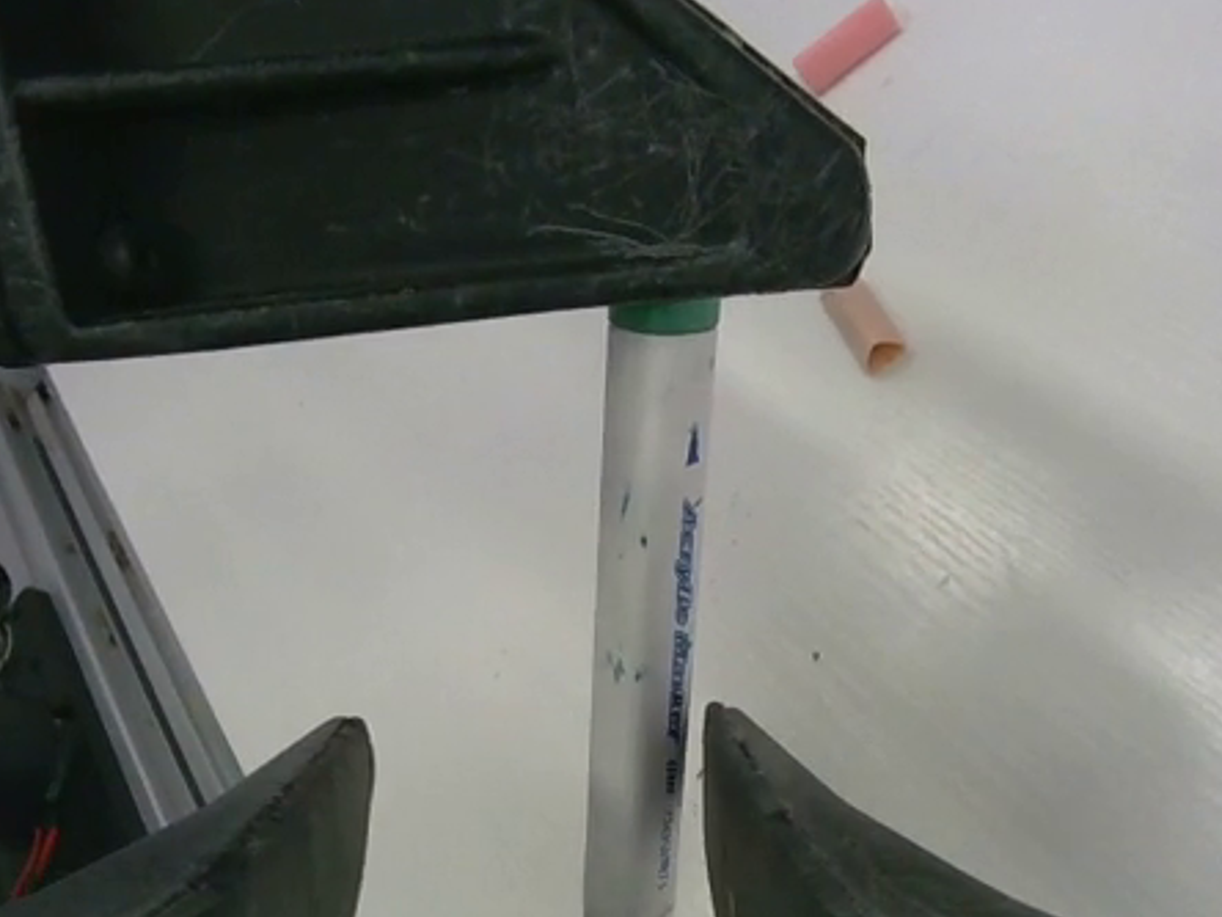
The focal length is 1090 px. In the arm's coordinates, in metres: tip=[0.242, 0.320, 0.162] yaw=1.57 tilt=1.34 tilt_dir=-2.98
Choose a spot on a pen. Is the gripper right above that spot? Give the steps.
Pen: at (650, 643)
Going straight down, the gripper lands at: (891, 870)
Error right in the image ≈ 0.025 m, ignoring height (the point only appears left of the landing spot because of the viewpoint)
Error up in the image ≈ 0.004 m
Image right, in the arm's axes = (cos(yaw), sin(yaw)) = (cos(1.57), sin(1.57)) = (0.001, 1.000)
Image up, in the arm's axes = (-sin(yaw), cos(yaw)) = (-1.000, 0.001)
Move = error right · image right + error up · image up = 0.025 · (0.001, 1.000) + 0.004 · (-1.000, 0.001) = (-0.004, 0.025) m
Target = tip + move = (0.242, 0.320) + (-0.004, 0.025) = (0.238, 0.345) m
Length of the move = √((-0.004)² + 0.025²) = 0.025 m
Lined up (within 0.02 m)? 0.025 ≥ 0.02, so no
